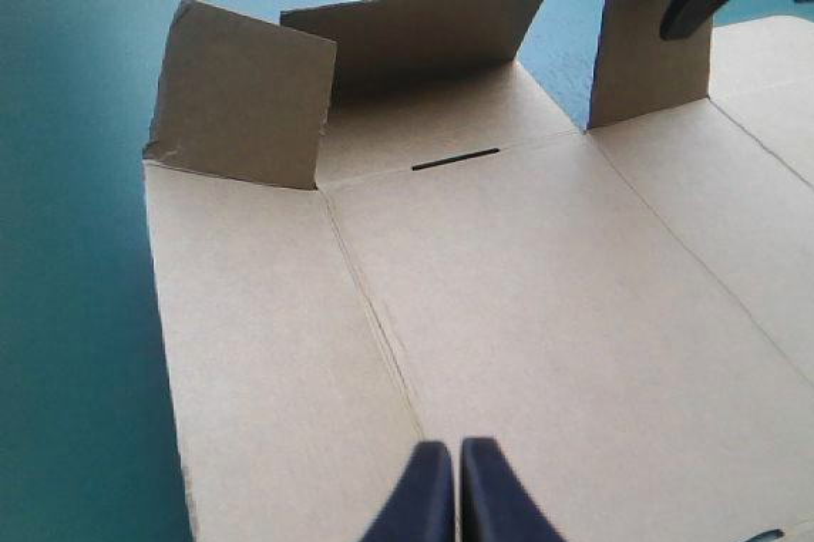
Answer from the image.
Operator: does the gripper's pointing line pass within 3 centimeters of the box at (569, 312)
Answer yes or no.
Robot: no
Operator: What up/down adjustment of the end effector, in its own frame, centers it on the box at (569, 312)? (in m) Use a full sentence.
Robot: The TCP, moving up or down in gripper coordinates to center on the box at (569, 312), needs to go 0.060 meters down.
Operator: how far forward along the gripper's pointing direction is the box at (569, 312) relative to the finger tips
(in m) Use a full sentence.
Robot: Measured along the approach axis, the fingertips are short of the box at (569, 312) by 0.237 meters.
